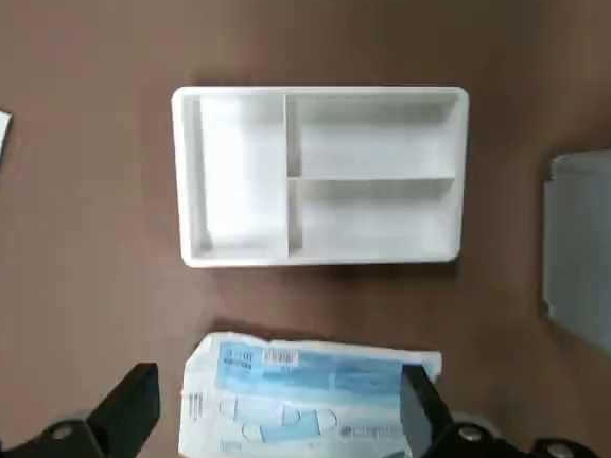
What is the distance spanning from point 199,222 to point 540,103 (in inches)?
12.63

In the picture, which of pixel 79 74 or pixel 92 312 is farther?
pixel 92 312

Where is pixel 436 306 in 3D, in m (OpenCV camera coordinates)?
(0.126, 0.075, 0.395)

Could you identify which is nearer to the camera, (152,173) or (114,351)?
(152,173)

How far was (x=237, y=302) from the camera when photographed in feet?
1.260

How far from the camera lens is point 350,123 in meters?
0.359

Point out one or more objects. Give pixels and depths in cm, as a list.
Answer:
- blue-white pack (308, 404): 38.9 cm

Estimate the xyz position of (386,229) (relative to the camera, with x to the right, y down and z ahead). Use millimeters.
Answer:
(74, 1, 375)

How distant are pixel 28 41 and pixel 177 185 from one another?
0.166 m

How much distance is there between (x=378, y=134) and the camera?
36.2 centimetres

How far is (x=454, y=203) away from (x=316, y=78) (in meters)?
0.159

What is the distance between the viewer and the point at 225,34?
345 mm

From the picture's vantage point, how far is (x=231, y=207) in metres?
0.364

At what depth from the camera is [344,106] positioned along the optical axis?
1.151 feet

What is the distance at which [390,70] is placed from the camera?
0.357 metres

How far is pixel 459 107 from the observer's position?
33.5 cm

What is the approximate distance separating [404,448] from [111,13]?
48.3cm
